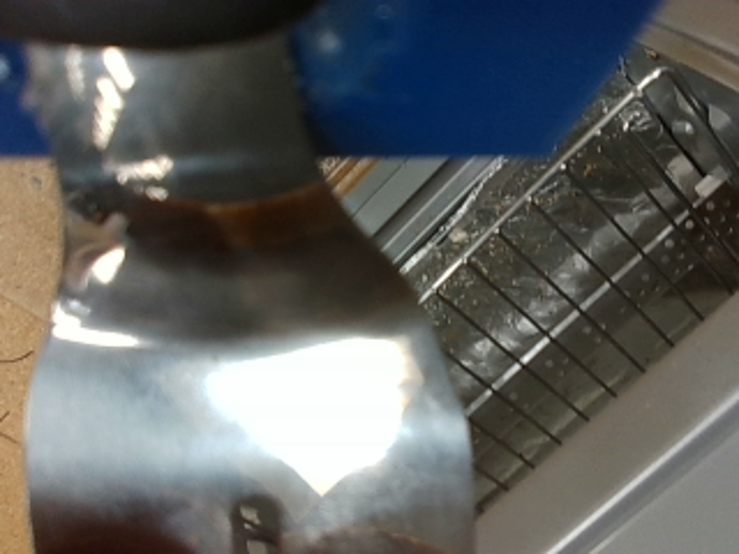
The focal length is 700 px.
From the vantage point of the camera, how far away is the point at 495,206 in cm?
33.2

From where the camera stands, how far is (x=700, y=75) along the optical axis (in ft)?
0.84

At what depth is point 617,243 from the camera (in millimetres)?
358

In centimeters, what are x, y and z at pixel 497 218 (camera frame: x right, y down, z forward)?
(5.5, -2.6, 33.3)

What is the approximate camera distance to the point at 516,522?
0.22 metres

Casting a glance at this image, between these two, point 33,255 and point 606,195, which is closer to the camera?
point 606,195

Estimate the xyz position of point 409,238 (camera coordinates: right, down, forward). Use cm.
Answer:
(1.4, -1.7, 33.6)

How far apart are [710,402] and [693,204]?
0.18 m

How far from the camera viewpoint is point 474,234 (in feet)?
1.10

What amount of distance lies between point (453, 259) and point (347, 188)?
6.2 centimetres

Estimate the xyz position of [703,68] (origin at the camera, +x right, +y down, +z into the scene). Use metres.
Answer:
(0.115, -0.074, 0.254)

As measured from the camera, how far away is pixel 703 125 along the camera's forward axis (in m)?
0.30

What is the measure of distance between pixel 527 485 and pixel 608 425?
0.105ft

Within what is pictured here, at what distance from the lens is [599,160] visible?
0.33 metres

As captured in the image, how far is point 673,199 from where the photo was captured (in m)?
0.35

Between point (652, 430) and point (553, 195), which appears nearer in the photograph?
point (652, 430)

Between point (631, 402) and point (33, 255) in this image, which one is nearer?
point (631, 402)

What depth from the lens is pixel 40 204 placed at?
37.8cm

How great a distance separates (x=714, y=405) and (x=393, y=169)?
0.18 m

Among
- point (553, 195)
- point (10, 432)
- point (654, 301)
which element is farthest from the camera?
point (10, 432)

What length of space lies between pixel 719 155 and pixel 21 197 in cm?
34.3

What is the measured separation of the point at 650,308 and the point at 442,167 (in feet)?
0.46

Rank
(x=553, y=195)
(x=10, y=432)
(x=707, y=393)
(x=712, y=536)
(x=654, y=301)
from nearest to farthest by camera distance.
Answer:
(x=707, y=393)
(x=712, y=536)
(x=553, y=195)
(x=654, y=301)
(x=10, y=432)
